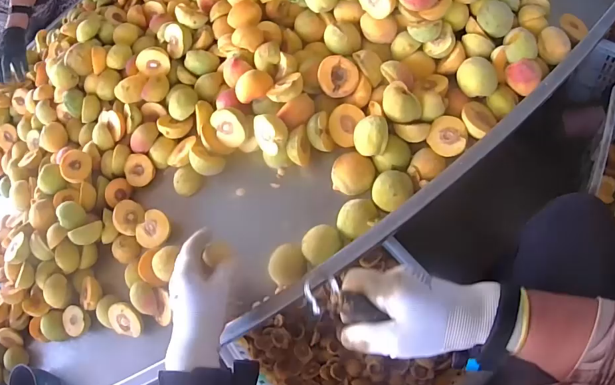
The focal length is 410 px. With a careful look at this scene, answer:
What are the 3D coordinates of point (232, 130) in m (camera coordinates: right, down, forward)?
(-0.117, -0.096, 0.625)

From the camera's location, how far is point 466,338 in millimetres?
320

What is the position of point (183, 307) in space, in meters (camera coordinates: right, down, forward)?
(-0.137, 0.133, 0.439)

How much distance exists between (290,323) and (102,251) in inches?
14.91

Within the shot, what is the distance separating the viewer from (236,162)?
655mm

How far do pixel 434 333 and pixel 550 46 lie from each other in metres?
0.471

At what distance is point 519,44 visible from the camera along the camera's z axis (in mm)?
515

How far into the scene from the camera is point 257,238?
0.607 metres

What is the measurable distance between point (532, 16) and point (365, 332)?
54.1 centimetres

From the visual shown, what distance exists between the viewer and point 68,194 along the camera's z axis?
686mm

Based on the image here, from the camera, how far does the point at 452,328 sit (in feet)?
1.041

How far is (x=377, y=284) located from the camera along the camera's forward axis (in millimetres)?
342

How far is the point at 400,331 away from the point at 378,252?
41.9 cm

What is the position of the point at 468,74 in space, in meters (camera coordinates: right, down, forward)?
(0.241, -0.164, 0.549)

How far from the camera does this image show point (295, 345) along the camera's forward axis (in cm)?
73.0

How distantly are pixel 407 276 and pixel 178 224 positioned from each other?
428mm

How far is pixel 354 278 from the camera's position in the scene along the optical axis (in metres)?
0.362

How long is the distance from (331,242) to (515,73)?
1.185ft
